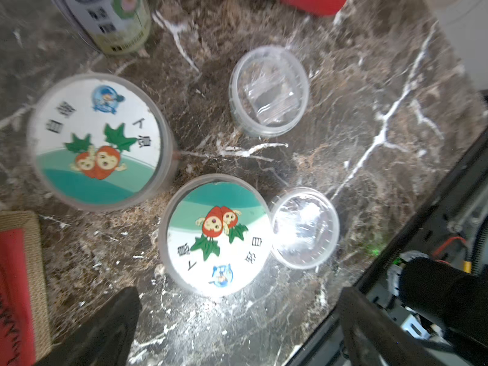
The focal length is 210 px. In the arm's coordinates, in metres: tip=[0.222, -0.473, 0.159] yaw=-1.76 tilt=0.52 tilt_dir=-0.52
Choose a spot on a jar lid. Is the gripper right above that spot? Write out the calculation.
Jar lid: at (215, 224)
Where the gripper would land: (225, 258)
Error right in the picture ≈ -0.007 m
Error up in the picture ≈ 0.023 m
Picture right, in the arm's axes = (cos(yaw), sin(yaw)) = (cos(-1.76), sin(-1.76)) = (-0.188, -0.982)
Picture up, in the arm's axes = (-sin(yaw), cos(yaw)) = (0.982, -0.188)
Move = error right * picture right + error up * picture up = -0.007 * (-0.188, -0.982) + 0.023 * (0.982, -0.188) = (0.024, 0.003) m
New position = tip + move = (0.222, -0.473) + (0.024, 0.003) = (0.246, -0.470) m
Length of the move = sqrt(0.024^2 + 0.003^2) = 0.024 m
Lined up (within 0.02 m)? 0.024 >= 0.02, so no
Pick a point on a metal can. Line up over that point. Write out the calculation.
Metal can: at (112, 24)
Where the gripper would land: (225, 258)
Error right in the picture ≈ -0.091 m
Error up in the picture ≈ 0.178 m
Picture right, in the arm's axes = (cos(yaw), sin(yaw)) = (cos(-1.76), sin(-1.76)) = (-0.188, -0.982)
Picture up, in the arm's axes = (-sin(yaw), cos(yaw)) = (0.982, -0.188)
Move = error right * picture right + error up * picture up = -0.091 * (-0.188, -0.982) + 0.178 * (0.982, -0.188) = (0.192, 0.056) m
New position = tip + move = (0.222, -0.473) + (0.192, 0.056) = (0.414, -0.417) m
Length of the move = sqrt(0.192^2 + 0.056^2) = 0.200 m
Already lined up (within 0.02 m)? 0.200 >= 0.02, so no
